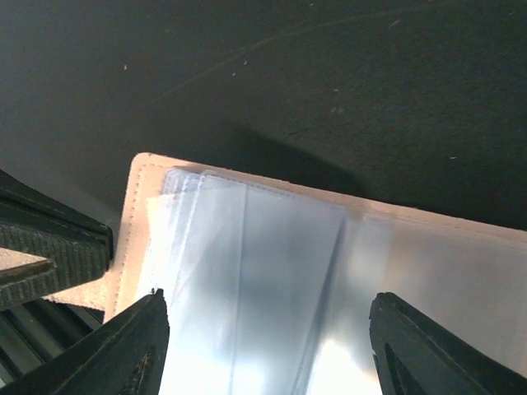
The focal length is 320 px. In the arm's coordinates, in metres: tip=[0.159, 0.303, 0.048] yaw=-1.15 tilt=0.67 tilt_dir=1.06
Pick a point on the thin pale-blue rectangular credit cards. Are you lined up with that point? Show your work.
Thin pale-blue rectangular credit cards: at (247, 271)
Going straight down, the gripper lands at: (303, 290)
Error right in the picture ≈ -0.019 m
Error up in the picture ≈ 0.007 m
Picture right, in the arm's axes = (cos(yaw), sin(yaw)) = (cos(-1.15), sin(-1.15)) = (0.408, -0.913)
Picture up, in the arm's axes = (-sin(yaw), cos(yaw)) = (0.913, 0.408)
Move = error right × picture right + error up × picture up = -0.019 × (0.408, -0.913) + 0.007 × (0.913, 0.408) = (-0.001, 0.020) m
Goal = tip + move = (0.159, 0.303) + (-0.001, 0.020) = (0.158, 0.323) m
Distance to move = √((-0.001)² + 0.020²) = 0.02002 m
Lined up (within 0.02 m)? 0.02002 ≥ 0.02, so no
